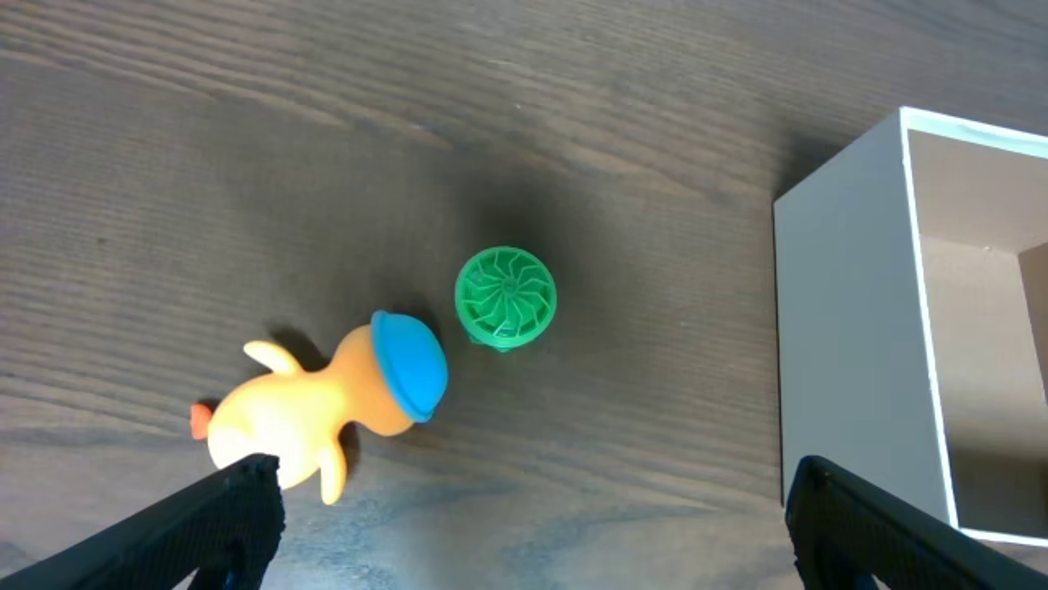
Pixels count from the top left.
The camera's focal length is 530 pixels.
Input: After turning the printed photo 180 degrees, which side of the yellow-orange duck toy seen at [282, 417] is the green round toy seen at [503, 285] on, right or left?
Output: left
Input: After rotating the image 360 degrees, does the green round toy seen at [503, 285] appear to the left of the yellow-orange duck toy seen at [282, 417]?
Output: no
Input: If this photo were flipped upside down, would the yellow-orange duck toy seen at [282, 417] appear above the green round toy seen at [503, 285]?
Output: yes
